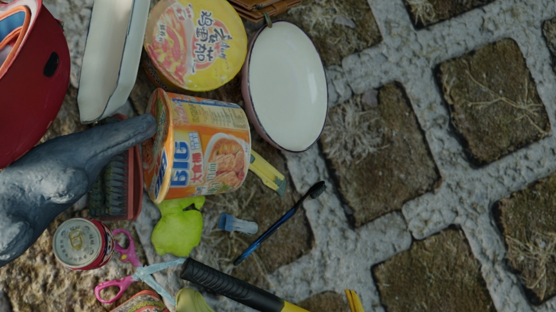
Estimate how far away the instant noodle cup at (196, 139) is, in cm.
78.3
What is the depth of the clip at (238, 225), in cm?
85.0
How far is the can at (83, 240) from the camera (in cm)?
74.8
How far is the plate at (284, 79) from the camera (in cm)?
85.3
